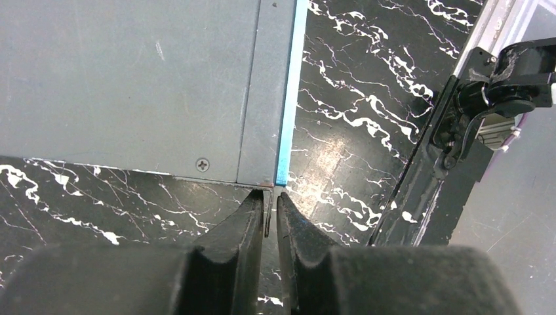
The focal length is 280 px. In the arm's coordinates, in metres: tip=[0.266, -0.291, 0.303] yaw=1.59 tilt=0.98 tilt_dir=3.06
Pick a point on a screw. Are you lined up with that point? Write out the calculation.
Screw: at (201, 164)
Spot straight below the gripper: (242, 189)
Gap right in the image ≈ -0.031 m
Gap up in the image ≈ 0.013 m
Image right, in the arm's axes = (cos(yaw), sin(yaw)) = (cos(1.59), sin(1.59)) = (-0.019, 1.000)
Image up, in the arm's axes = (-sin(yaw), cos(yaw)) = (-1.000, -0.019)
Move = gap right · image right + gap up · image up = -0.031 · (-0.019, 1.000) + 0.013 · (-1.000, -0.019) = (-0.012, -0.031) m
Goal = tip + move = (0.266, -0.291) + (-0.012, -0.031) = (0.254, -0.322) m
Distance to move = √((-0.012)² + (-0.031)²) = 0.033 m
Lined up (within 0.02 m)? 0.033 ≥ 0.02, so no
